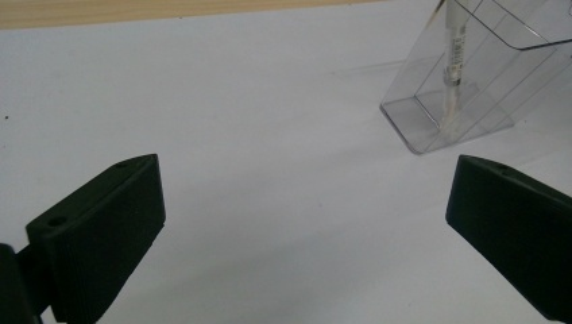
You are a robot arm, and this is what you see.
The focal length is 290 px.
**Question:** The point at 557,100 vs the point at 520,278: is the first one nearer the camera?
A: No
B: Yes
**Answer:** A: No

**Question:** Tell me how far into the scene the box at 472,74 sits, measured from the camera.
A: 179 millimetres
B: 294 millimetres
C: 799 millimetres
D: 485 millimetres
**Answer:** A: 179 millimetres

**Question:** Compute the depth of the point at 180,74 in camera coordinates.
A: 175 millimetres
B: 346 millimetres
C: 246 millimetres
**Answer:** C: 246 millimetres

